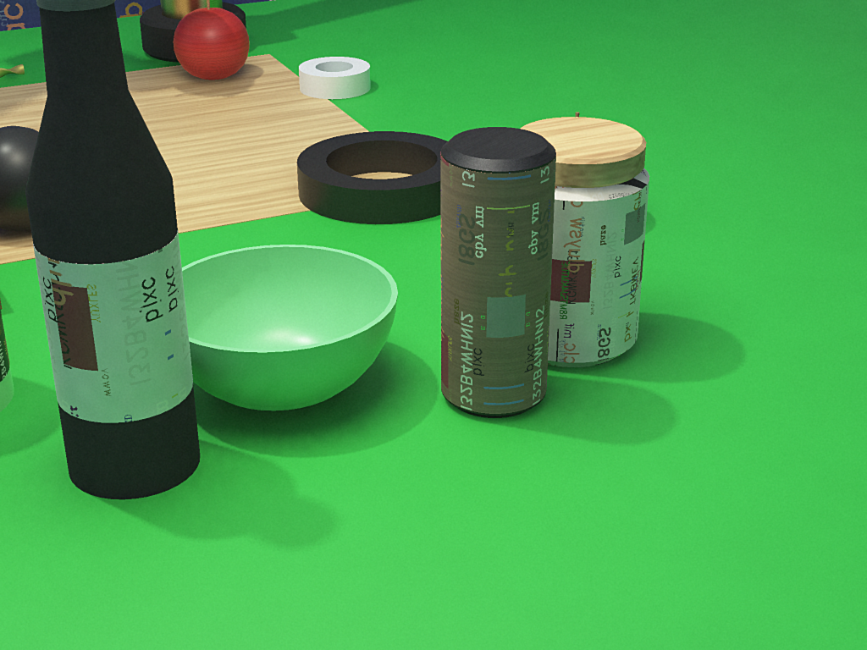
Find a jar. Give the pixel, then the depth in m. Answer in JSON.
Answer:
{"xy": [595, 238], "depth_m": 0.656}

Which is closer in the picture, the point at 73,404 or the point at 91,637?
the point at 91,637

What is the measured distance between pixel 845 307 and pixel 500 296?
9.76 inches

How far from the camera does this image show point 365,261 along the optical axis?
27.24 inches

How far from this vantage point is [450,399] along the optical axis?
0.654 metres

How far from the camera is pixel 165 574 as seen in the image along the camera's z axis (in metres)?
0.542

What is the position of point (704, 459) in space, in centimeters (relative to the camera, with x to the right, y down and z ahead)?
(12.6, 6.2, 61.7)

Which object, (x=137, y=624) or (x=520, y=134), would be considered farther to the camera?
(x=520, y=134)

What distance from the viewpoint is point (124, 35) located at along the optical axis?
128.4cm

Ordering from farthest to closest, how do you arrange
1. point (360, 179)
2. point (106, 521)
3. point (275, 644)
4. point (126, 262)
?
point (360, 179), point (106, 521), point (126, 262), point (275, 644)

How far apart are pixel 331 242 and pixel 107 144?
0.323 metres

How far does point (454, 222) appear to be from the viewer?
608mm

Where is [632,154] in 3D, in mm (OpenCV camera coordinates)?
(97, -84, 650)

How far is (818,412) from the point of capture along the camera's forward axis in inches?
25.74

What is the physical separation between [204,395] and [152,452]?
0.296ft

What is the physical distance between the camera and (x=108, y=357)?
55.7 cm

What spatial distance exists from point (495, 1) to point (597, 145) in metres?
0.787

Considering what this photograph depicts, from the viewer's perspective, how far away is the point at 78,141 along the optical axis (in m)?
0.523
